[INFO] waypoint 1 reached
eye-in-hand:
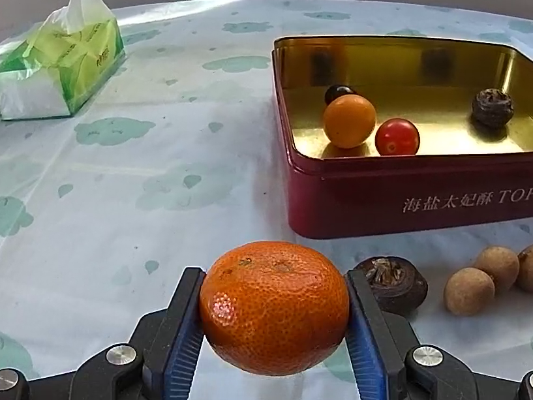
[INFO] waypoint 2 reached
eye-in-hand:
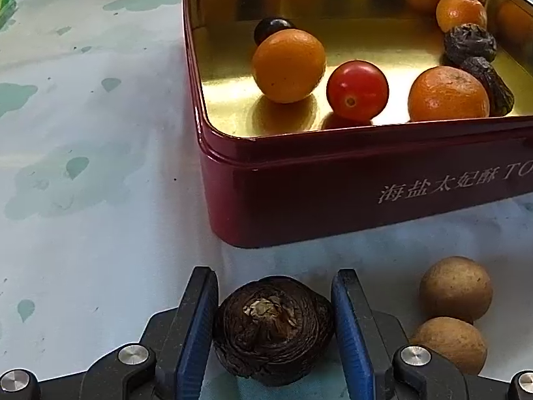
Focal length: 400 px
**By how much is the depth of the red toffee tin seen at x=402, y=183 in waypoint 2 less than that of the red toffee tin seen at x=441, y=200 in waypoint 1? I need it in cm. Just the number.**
6.5

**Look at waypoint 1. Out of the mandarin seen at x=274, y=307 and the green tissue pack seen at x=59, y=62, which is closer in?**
mandarin

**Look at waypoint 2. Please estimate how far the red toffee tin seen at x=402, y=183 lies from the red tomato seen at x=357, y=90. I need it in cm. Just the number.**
6.0

